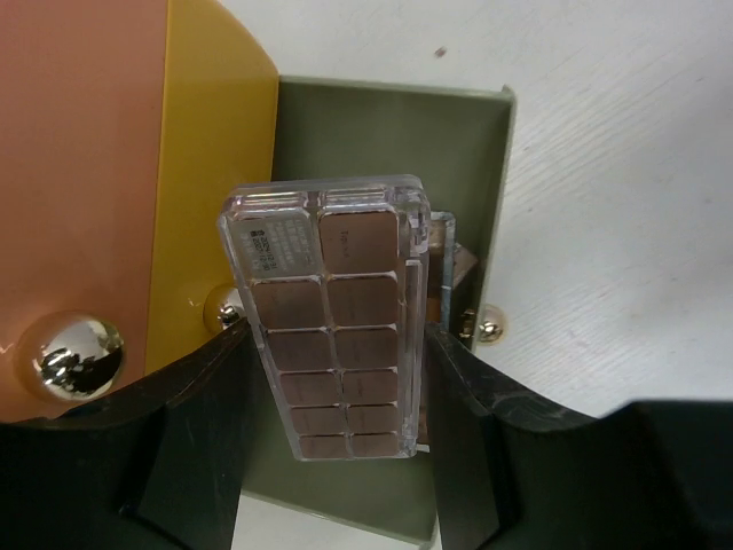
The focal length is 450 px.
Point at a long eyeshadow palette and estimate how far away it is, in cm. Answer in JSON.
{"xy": [326, 252], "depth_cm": 11.8}
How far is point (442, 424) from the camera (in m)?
0.109
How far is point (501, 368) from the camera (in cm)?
29.1
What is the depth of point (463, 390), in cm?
8.8
